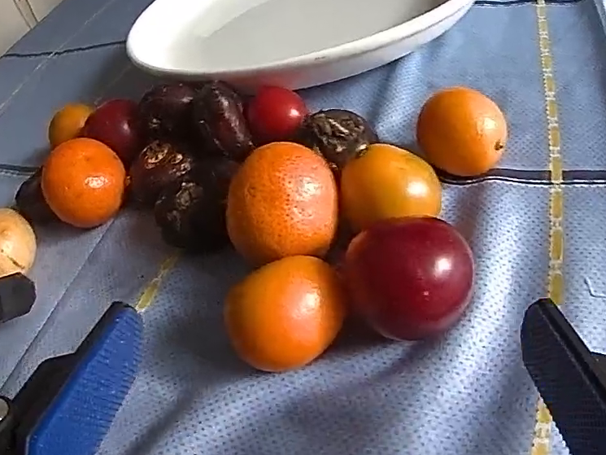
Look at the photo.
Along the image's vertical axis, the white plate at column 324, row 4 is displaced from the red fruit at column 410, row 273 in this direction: up.
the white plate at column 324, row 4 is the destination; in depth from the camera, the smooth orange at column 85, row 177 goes farther
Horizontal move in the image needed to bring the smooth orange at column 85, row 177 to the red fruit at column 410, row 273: right.
